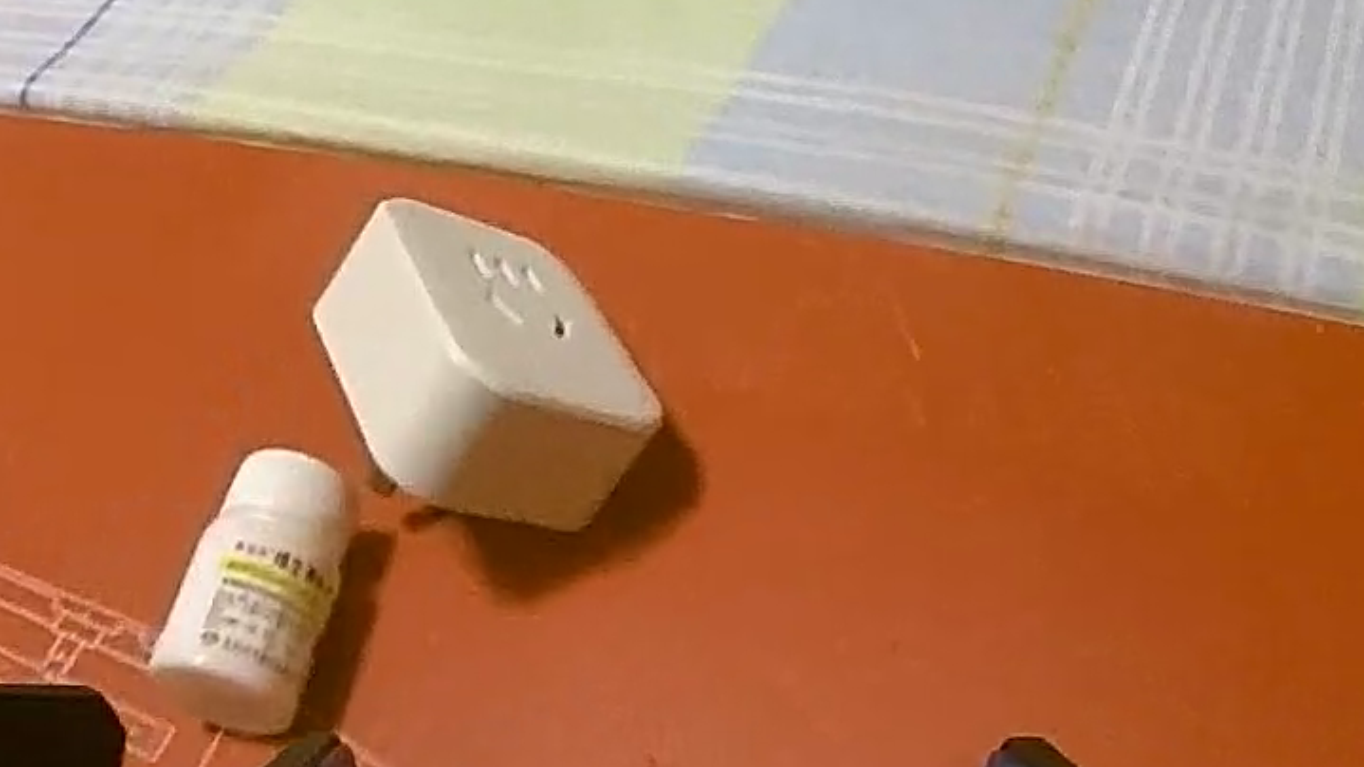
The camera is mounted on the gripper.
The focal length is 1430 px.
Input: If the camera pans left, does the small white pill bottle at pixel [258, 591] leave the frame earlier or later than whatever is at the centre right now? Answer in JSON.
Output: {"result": "later"}
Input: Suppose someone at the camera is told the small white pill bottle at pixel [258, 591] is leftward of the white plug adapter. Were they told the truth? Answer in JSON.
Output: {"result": "yes"}
